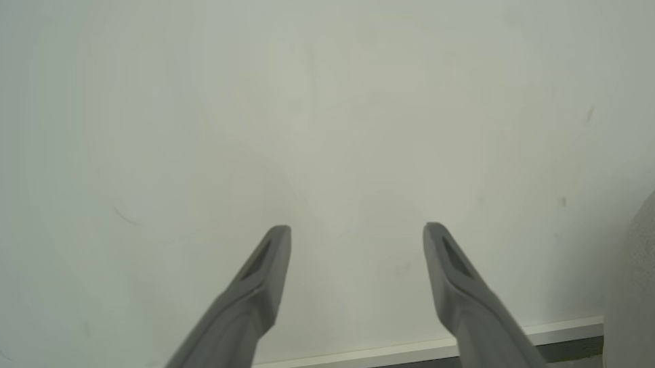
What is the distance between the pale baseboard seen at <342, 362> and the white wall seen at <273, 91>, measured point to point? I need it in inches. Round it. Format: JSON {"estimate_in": 15}
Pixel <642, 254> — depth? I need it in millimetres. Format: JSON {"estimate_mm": 219}
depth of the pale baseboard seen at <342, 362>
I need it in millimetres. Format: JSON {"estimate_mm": 484}
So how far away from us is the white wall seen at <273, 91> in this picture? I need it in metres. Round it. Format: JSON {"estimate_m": 0.35}
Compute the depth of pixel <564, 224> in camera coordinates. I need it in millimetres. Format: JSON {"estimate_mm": 339}
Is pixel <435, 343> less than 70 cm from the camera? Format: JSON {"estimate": true}
